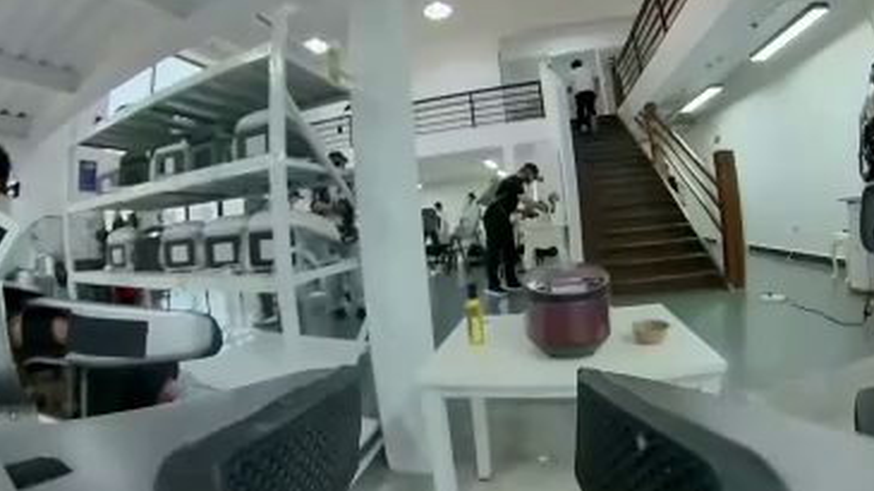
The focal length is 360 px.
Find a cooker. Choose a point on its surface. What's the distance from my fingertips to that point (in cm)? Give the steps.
Where the fingertips would meet: pixel (436, 367), depth ≈ 10.7 cm
Cooker: pixel (568, 310), depth ≈ 87.4 cm
Forward = object depth − fingertip depth = 87.4 − 10.7 = 76.7 cm
Right of the fingertips ≈ 28.4 cm
Down from the fingertips ≈ 23.2 cm
Distance = √(forward² + right² + down²) = √(76.7² + 28.4² + 23.2²) = 85.0 cm
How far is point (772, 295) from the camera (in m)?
2.366
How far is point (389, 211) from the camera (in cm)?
152.6
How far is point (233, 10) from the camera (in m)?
1.897
